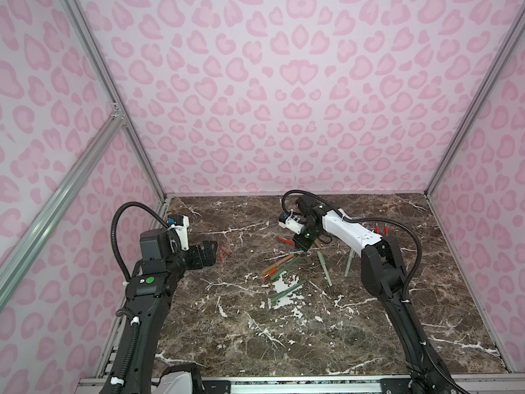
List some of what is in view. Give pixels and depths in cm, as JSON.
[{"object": "red pen in cluster", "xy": [266, 277], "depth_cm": 97.2}, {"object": "brown pen in cluster", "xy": [293, 256], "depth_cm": 102.3}, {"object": "green pen front", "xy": [302, 282], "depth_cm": 96.0}, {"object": "green pen", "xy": [320, 255], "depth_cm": 102.5}, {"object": "green pen in cluster", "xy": [284, 267], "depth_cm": 99.5}]
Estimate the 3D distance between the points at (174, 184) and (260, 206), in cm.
40.0
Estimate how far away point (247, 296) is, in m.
0.93
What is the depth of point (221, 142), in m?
1.08
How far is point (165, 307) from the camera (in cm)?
53.7
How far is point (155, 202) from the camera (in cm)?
125.3
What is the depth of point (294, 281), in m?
0.97
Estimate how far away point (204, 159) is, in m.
1.13
